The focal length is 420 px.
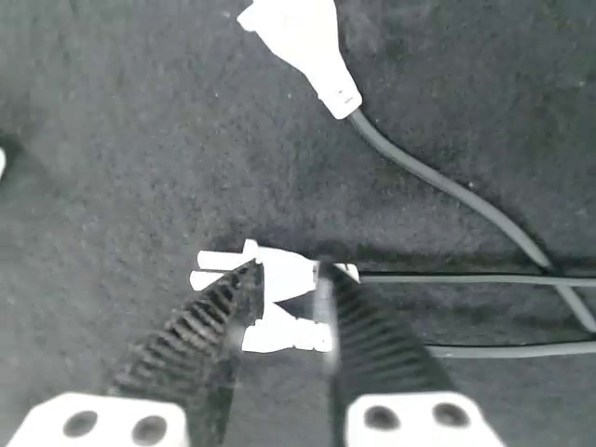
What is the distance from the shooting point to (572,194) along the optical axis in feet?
0.434

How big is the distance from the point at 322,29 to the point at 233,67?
1.08 inches

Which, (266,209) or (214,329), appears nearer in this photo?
(214,329)

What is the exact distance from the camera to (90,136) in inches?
5.29

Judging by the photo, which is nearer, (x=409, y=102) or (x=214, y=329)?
(x=214, y=329)

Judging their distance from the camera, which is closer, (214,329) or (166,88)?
(214,329)

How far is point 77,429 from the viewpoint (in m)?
0.073

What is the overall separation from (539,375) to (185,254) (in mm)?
143

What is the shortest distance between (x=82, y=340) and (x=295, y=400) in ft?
0.299

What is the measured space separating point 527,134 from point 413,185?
0.035m

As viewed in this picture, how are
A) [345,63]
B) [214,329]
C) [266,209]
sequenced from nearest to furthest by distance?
[214,329] → [345,63] → [266,209]

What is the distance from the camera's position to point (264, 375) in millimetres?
175

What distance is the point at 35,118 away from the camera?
5.24 inches

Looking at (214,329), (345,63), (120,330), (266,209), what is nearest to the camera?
(214,329)

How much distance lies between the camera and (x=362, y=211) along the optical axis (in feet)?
0.457

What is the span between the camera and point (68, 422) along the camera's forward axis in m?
0.074

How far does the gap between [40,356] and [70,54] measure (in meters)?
0.126

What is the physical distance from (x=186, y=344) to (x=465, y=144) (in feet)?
0.317

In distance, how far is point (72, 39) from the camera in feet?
0.401

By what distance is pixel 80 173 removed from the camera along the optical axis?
0.140 m

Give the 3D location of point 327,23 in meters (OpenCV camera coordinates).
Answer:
(0.009, -0.052, 0.114)

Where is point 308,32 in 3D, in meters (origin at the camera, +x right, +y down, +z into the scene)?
(0.004, -0.050, 0.114)

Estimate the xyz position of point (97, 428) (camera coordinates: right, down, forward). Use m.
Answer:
(-0.033, 0.036, 0.072)
